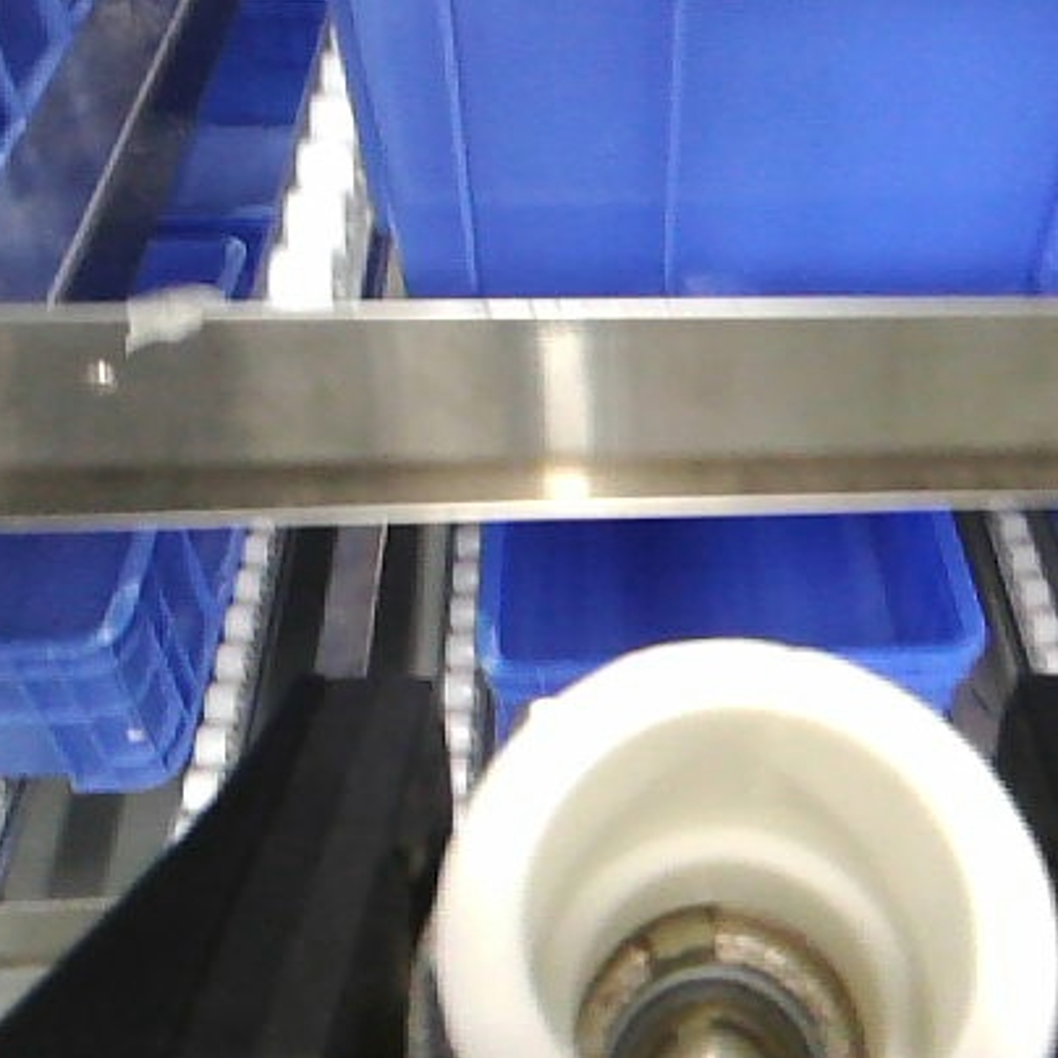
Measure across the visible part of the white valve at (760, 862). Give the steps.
Real span ≈ 4.3 cm
Edges: (446, 862), (1043, 862)
Span in pixels = 1043 − 446 = 597 px
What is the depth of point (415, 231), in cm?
44.5
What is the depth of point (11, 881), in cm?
89.0
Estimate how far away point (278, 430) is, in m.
0.44
